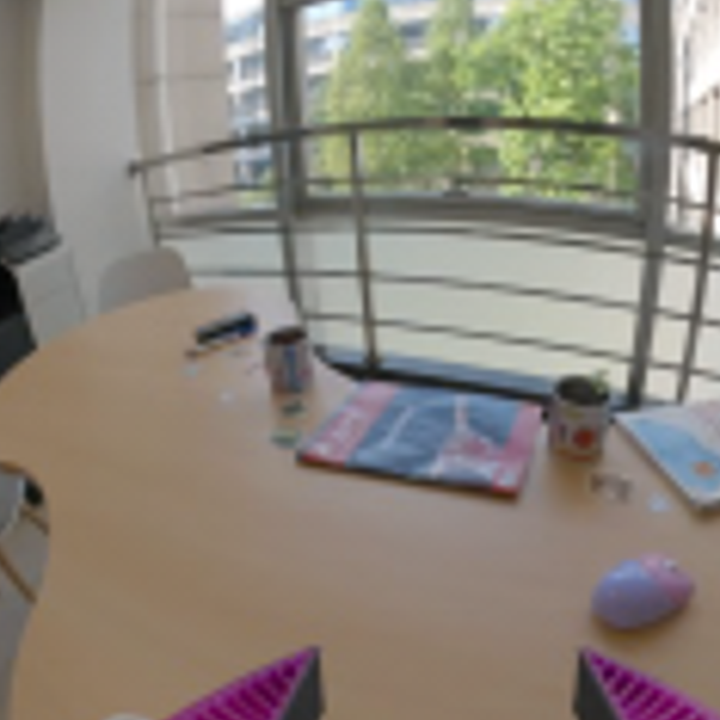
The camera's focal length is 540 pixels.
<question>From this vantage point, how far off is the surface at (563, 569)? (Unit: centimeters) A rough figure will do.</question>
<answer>About 44 centimeters</answer>
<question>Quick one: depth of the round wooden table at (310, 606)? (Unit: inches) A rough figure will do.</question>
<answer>About 18 inches</answer>
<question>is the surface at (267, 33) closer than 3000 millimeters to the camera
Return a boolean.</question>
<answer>True</answer>
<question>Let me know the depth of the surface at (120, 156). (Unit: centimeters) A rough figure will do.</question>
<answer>About 244 centimeters</answer>
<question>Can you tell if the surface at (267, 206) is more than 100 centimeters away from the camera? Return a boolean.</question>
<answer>True</answer>
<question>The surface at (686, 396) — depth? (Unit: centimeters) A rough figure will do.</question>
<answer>About 172 centimeters</answer>
